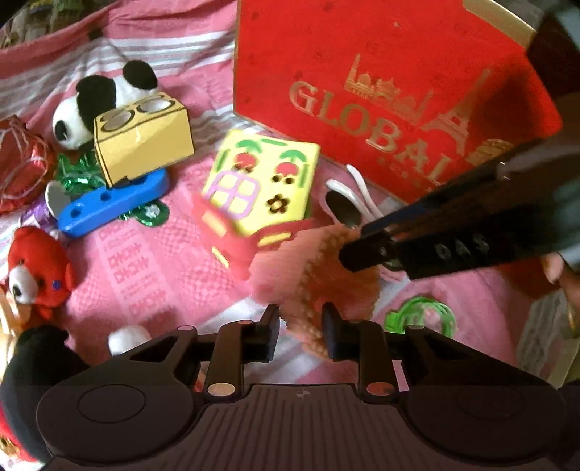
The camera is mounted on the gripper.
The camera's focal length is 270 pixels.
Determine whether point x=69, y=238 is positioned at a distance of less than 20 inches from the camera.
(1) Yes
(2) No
(1) Yes
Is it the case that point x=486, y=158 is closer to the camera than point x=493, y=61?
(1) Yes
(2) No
(2) No
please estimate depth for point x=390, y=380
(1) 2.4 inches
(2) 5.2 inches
(1) 2.4 inches
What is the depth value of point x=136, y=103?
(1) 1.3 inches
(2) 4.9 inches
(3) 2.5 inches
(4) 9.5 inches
(4) 9.5 inches
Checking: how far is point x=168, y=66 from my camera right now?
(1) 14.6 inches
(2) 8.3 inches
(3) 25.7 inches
(1) 14.6 inches
